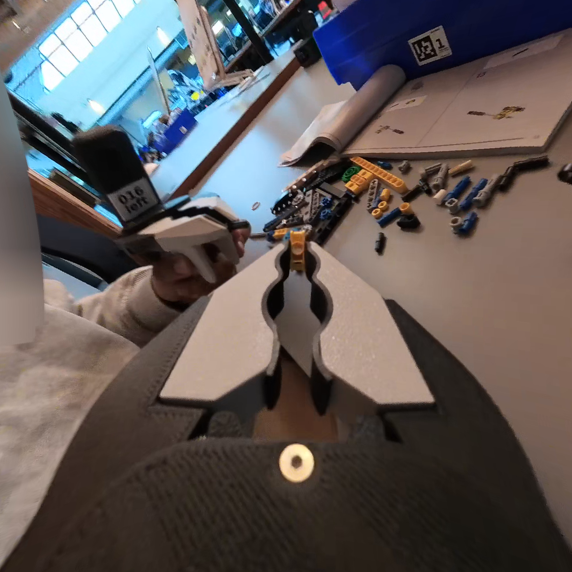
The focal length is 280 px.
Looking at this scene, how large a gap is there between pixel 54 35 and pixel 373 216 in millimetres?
6830

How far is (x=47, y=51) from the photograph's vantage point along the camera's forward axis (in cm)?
443.4

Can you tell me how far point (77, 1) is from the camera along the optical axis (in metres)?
4.20

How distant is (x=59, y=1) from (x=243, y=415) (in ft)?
22.17

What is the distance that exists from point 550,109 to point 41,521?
0.29 metres

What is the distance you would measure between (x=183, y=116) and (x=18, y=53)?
4.60m

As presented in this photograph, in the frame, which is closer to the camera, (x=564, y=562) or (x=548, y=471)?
(x=564, y=562)

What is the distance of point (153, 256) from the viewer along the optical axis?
26.5 centimetres

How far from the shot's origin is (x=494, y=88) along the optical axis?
0.21m

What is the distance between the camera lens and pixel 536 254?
137 mm

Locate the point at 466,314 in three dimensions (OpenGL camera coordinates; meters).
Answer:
(0.095, -0.015, -0.145)

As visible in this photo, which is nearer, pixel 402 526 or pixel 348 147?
pixel 402 526

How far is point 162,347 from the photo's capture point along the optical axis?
8.0 cm

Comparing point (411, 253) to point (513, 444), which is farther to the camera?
point (411, 253)

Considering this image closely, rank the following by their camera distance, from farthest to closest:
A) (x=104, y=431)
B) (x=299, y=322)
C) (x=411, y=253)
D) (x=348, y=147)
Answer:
(x=348, y=147) → (x=299, y=322) → (x=411, y=253) → (x=104, y=431)

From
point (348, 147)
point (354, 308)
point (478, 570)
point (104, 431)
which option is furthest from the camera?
point (348, 147)

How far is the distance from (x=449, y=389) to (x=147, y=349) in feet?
0.25

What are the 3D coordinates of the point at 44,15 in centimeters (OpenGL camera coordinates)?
(-356.7, 401.1, -409.1)

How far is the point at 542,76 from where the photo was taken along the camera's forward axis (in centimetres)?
18.7

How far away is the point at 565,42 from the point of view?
189 millimetres

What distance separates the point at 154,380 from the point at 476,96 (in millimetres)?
307

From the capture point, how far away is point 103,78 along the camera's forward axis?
4.76 meters

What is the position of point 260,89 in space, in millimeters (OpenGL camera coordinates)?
(-78, 628, -863)
